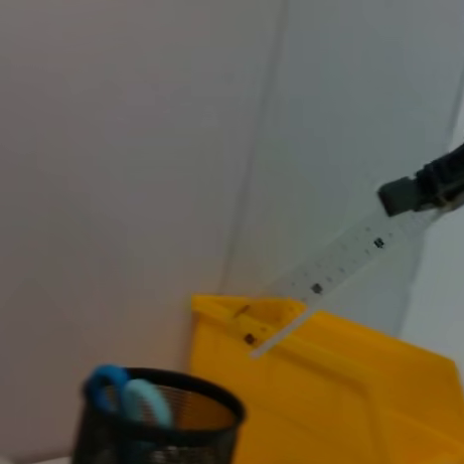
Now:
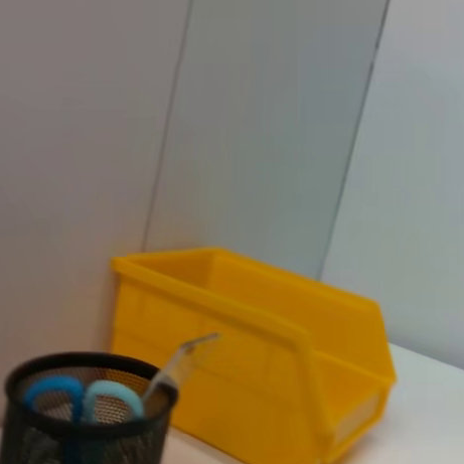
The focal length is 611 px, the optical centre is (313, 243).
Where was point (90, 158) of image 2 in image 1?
[178, 197]
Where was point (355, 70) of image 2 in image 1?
[436, 141]
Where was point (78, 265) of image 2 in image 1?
[158, 299]
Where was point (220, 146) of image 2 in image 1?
[300, 200]
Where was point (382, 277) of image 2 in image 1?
[460, 350]
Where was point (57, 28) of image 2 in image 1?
[160, 74]
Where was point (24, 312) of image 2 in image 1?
[105, 339]
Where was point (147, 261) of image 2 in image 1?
[223, 303]
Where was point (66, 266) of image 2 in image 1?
[148, 299]
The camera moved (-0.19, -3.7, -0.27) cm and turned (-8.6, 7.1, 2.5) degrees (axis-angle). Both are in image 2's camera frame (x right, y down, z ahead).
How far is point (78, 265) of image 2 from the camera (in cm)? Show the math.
Match in image 1: (158, 299)
Lens distortion: small
Without the rotation = (158, 299) rotated by (8.6, -7.1, -2.5) degrees = (76, 216)
Parallax in y = 216 - 265 = -49 px
Pixels from centre = 216 - 243 = -27 px
Depth = (focal length · move down - pixels from centre · move ahead) / parallax = (611 · (-3.7) - (-27) · (-0.27)) / (-49) = (-2260.7 - 7.29) / (-49) = -2267.99 / (-49) = 46.3 cm
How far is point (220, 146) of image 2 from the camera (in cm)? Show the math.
Match in image 1: (300, 200)
Lens distortion: small
Without the rotation = (300, 200) rotated by (8.6, -7.1, -2.5) degrees = (218, 107)
Parallax in y = 107 - 146 = -39 px
Pixels from centre = 107 - 243 = -136 px
Depth = (focal length · move down - pixels from centre · move ahead) / parallax = (611 · (-3.7) - (-136) · (-0.27)) / (-39) = (-2260.7 - 36.72) / (-39) = -2297.42 / (-39) = 58.9 cm
